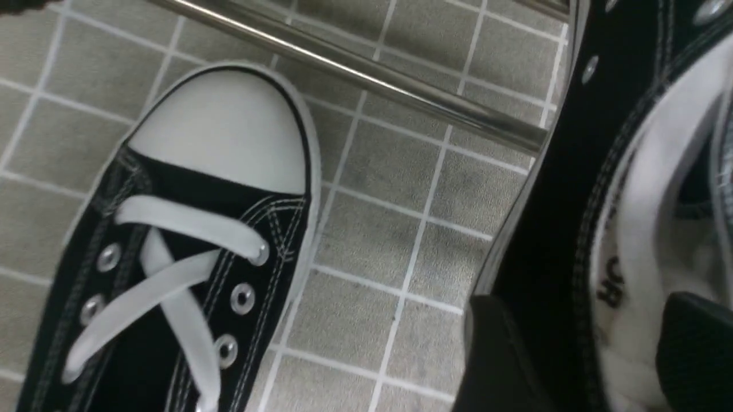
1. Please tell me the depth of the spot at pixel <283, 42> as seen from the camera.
Roughly 19.3 centimeters
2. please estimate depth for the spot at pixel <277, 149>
Roughly 20.2 centimeters
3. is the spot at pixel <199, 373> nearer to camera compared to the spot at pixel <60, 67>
Yes
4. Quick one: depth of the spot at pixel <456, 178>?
Roughly 26.4 centimeters
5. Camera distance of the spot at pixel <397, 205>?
Roughly 25.7 centimeters
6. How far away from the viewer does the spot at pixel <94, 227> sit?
Roughly 18.5 centimeters
